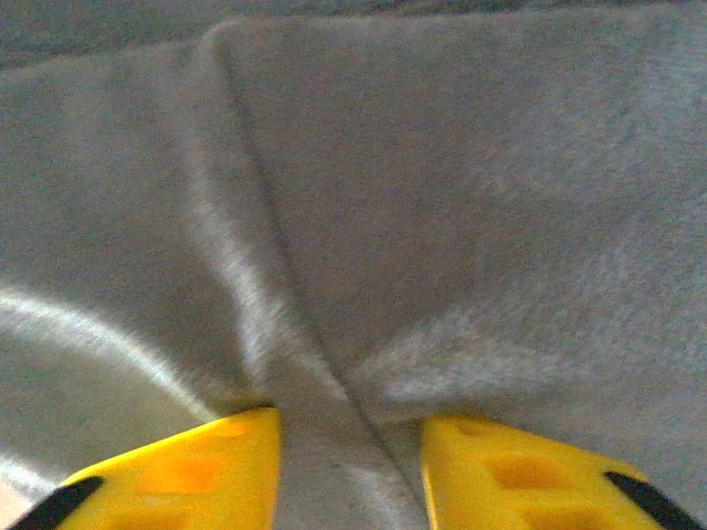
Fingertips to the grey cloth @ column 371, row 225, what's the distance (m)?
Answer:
Close to 0.04 m.
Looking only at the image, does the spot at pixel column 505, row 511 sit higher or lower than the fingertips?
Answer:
The spot at pixel column 505, row 511 is lower in the image.
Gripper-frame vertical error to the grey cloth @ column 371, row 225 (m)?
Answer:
Go 0.04 m up.
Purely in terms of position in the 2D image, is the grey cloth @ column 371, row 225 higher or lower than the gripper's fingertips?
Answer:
The grey cloth @ column 371, row 225 is higher in the 2D image.
